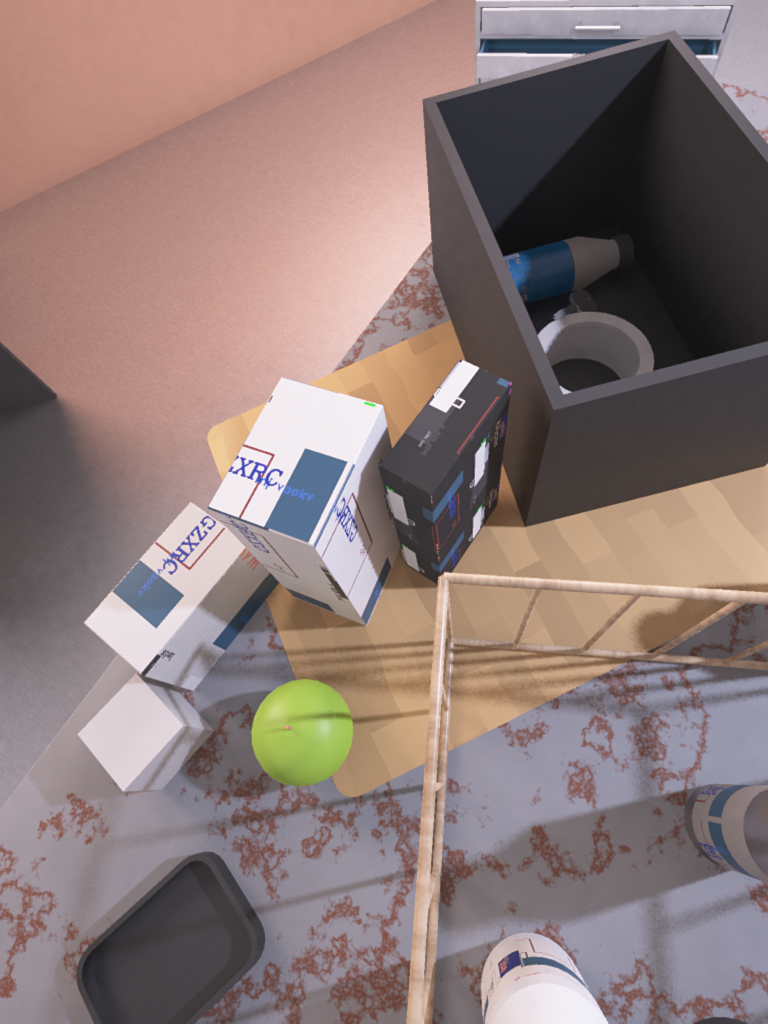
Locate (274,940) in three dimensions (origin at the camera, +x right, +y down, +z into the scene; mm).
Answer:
(-72, 282, 382)

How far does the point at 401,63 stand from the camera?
2.333m

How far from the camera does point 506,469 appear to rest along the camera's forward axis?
49.1 cm

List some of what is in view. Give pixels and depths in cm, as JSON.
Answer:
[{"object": "key", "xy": [578, 304], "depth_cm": 50.3}, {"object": "box", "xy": [448, 469], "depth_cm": 31.6}]

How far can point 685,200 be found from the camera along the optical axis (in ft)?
1.548

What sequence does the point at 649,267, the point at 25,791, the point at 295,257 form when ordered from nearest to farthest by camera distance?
the point at 25,791 → the point at 649,267 → the point at 295,257

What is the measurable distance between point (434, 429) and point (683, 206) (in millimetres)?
334

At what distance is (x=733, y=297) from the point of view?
0.444 m

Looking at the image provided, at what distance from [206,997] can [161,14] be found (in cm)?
275.2

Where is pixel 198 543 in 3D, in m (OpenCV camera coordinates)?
(-0.133, 0.023, 0.415)

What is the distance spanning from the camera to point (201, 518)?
424 mm

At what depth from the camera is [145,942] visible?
388mm

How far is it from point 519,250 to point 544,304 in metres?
0.075

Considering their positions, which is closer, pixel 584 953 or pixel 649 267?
pixel 584 953

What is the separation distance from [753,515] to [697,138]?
0.291m

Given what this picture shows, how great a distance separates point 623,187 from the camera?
553mm

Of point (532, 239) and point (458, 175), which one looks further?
point (532, 239)

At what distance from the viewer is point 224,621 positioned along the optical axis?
1.438 feet
